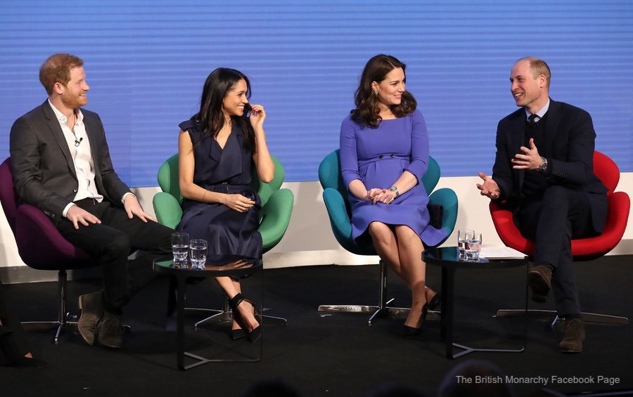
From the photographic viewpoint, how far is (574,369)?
6.79 meters

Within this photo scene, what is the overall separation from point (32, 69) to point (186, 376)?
439 centimetres

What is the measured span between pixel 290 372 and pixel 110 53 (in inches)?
179

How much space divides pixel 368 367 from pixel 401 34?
218 inches

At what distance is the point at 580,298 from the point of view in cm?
975

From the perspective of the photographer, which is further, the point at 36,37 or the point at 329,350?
the point at 36,37

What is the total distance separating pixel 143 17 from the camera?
10898 millimetres

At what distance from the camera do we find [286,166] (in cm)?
1181

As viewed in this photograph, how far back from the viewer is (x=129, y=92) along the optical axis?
10930 mm

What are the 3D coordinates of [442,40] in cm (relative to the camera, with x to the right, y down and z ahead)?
(94, -118, 1219)

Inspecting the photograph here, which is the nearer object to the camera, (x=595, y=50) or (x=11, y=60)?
(x=11, y=60)

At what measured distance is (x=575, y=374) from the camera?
663 centimetres

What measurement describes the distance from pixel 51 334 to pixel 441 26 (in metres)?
5.14

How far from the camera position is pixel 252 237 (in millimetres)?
8336

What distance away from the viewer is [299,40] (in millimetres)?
11625

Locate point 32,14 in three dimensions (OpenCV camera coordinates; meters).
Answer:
(-1.80, -1.17, 10.41)

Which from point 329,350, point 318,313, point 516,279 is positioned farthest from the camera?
point 516,279

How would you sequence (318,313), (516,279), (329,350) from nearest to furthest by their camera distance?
1. (329,350)
2. (318,313)
3. (516,279)

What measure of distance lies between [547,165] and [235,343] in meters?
1.79

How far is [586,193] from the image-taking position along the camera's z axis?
27.5 feet

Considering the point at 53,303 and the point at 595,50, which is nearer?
the point at 53,303

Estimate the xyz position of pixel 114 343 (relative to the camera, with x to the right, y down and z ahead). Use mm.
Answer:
(-909, 657, 7398)

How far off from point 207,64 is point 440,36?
1944 millimetres
